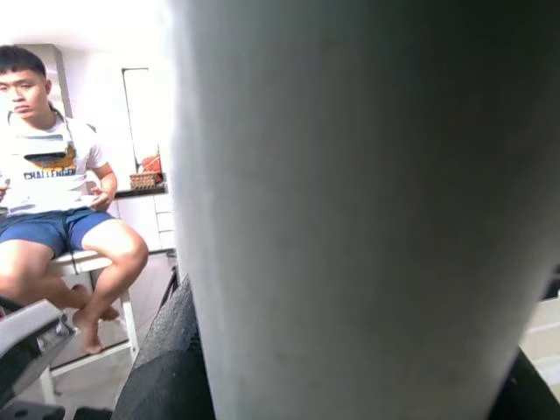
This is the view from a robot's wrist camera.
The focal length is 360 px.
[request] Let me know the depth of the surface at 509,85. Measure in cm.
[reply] 4.1 cm.
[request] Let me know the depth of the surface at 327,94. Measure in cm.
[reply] 4.3 cm.
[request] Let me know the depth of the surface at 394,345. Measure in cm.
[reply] 5.3 cm.
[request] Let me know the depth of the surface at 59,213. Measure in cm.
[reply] 125.4 cm.
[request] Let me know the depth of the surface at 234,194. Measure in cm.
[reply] 5.0 cm.
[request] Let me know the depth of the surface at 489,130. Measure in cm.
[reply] 4.3 cm.
